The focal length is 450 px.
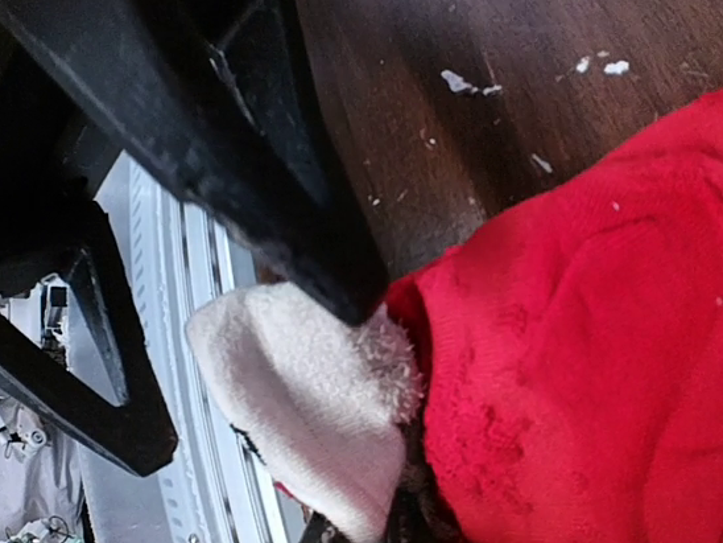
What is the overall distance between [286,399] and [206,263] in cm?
11.3

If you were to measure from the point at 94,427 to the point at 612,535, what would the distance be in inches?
3.85

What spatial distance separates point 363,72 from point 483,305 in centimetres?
7.8

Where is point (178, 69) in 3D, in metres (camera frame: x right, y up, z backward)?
(-0.020, 0.022, -0.042)

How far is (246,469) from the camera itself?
0.153 metres

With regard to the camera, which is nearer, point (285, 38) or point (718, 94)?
point (718, 94)

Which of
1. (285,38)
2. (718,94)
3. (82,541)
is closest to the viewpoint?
(718,94)

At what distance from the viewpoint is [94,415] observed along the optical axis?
0.266 ft

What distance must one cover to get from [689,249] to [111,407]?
11.0 cm

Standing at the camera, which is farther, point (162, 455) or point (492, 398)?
point (162, 455)

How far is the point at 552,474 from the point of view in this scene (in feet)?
0.192

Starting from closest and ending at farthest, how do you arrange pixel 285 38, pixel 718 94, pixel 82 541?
pixel 718 94
pixel 285 38
pixel 82 541

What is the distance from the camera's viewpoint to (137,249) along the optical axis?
0.823ft

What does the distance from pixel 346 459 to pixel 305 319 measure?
1.07 inches

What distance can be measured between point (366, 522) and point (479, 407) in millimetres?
29

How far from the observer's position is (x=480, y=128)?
0.289 feet

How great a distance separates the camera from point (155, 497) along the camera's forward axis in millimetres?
229

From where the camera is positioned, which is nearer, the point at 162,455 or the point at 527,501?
the point at 527,501

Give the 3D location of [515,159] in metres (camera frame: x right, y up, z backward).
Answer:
(0.030, 0.022, -0.082)

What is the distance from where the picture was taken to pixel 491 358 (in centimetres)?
6.6

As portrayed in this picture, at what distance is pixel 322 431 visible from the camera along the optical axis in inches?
3.09

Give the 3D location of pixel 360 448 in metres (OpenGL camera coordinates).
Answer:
(0.000, -0.033, -0.078)

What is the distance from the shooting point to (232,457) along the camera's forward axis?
0.527 feet
